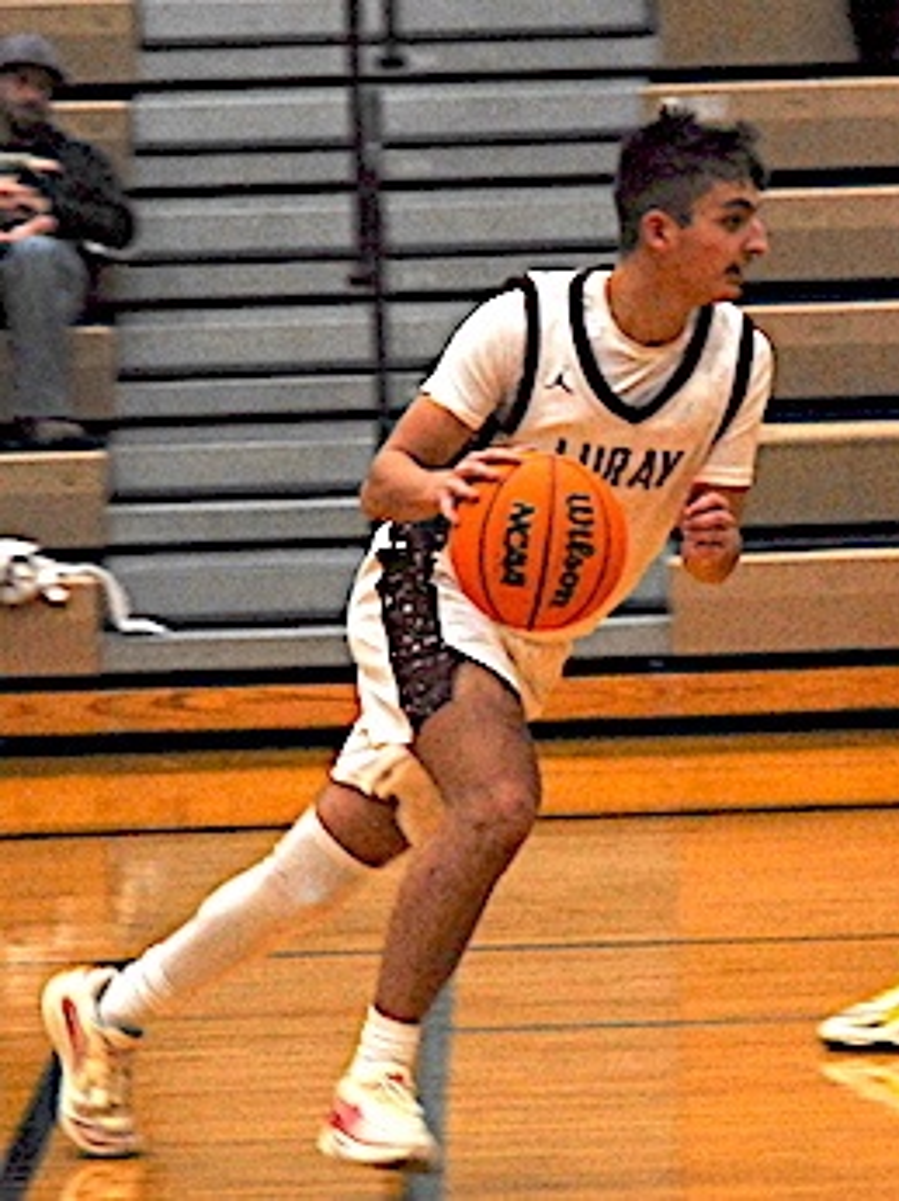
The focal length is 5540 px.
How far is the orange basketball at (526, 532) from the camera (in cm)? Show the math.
Endpoints: (537, 452), (537, 634)
Real size ≈ 23.9 cm
Size in pixels = 634 - 452 = 182 px
Distance = focal length * real size / size in pixels = 5540 * 23.9 / 182 = 727.5 cm
